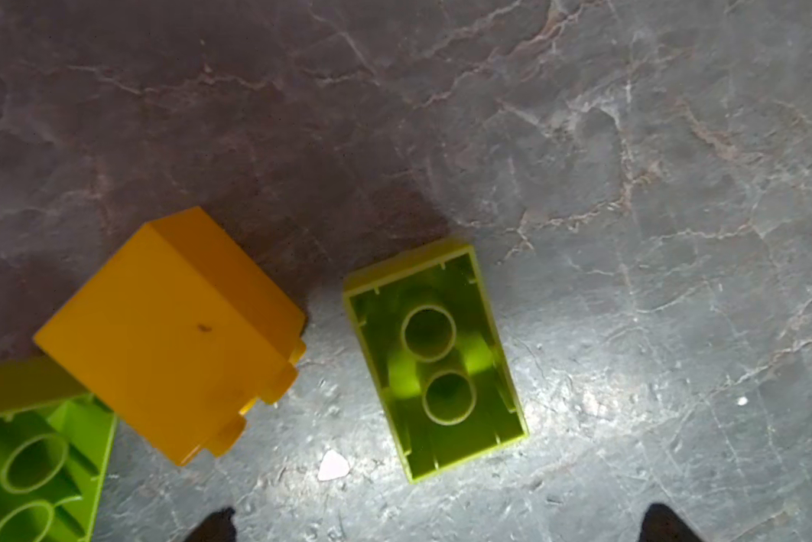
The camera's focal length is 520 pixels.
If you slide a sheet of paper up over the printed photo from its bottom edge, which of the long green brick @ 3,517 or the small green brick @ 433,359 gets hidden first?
The long green brick

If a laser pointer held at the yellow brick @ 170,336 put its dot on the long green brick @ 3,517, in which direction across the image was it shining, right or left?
Left

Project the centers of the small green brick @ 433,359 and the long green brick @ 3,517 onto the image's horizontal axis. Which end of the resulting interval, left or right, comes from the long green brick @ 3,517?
Left

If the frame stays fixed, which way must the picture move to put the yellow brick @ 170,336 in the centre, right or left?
Right

